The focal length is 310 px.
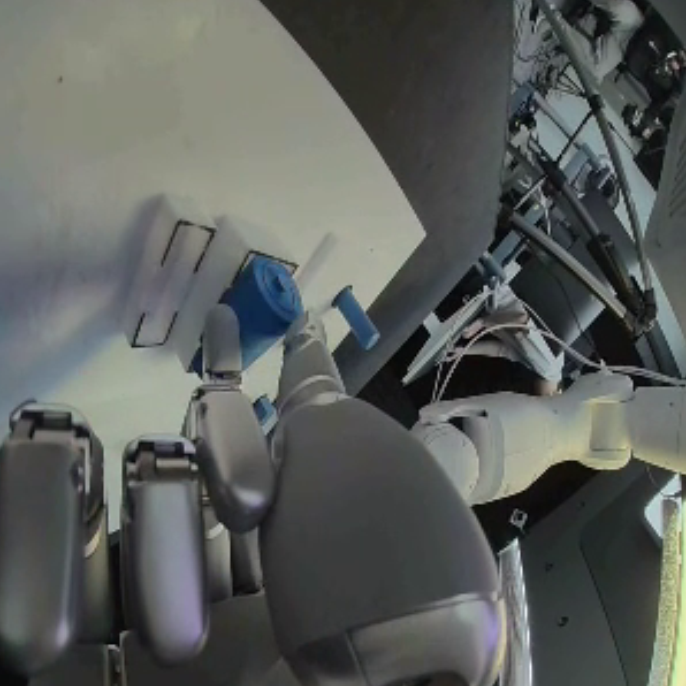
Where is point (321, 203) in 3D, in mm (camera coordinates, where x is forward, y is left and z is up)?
(170, 10, 62)

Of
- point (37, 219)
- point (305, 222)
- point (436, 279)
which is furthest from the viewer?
point (436, 279)

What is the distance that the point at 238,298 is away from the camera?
0.414 feet

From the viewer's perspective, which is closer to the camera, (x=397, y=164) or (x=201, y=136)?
(x=201, y=136)

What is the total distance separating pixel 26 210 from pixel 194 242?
60 millimetres

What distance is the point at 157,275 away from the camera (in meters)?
0.104

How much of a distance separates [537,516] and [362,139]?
350.0cm

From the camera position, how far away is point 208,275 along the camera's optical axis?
0.397 feet

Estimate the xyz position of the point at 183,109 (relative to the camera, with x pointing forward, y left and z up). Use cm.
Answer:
(8.3, 4.7, 6.3)

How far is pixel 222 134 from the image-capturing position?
100 mm

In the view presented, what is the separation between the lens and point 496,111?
24.4cm

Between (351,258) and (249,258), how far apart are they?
0.120 m

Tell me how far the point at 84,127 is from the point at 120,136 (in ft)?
0.040

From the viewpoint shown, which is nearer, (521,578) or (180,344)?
(180,344)

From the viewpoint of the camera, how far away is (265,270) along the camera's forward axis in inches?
5.10

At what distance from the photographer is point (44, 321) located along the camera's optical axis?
82 millimetres

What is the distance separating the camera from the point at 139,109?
72mm

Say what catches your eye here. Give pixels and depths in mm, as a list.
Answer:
- blue block (268, 288): 127 mm
